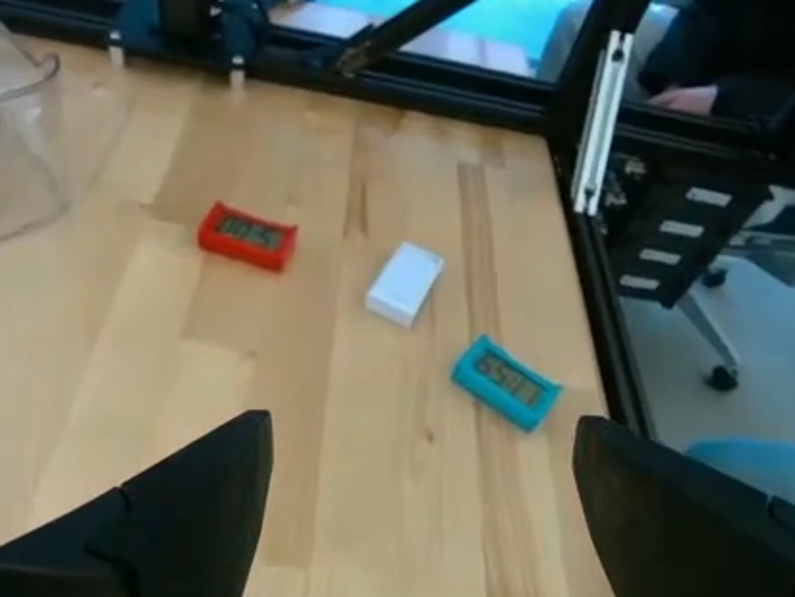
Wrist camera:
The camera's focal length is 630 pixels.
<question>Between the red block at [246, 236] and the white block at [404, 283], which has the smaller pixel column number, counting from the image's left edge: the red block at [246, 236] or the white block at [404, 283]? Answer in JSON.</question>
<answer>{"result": "the red block"}</answer>
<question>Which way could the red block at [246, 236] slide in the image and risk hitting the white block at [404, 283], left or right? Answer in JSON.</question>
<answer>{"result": "right"}</answer>
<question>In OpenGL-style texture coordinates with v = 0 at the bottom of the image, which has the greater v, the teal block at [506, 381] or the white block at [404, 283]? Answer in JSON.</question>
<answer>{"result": "the white block"}</answer>
